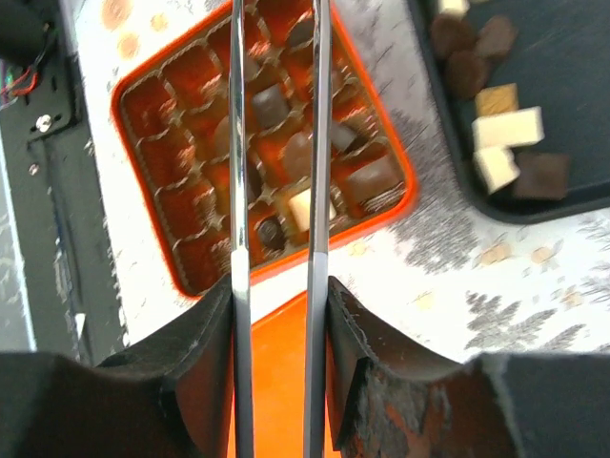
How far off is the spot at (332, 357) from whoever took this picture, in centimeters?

12.1 centimeters

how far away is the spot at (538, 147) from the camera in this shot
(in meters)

0.276 meters

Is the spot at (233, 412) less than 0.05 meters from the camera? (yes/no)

No

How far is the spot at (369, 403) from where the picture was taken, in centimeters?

7.1 centimeters

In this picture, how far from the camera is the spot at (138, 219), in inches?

14.8 inches

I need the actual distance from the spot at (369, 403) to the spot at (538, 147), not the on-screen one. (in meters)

0.262 meters

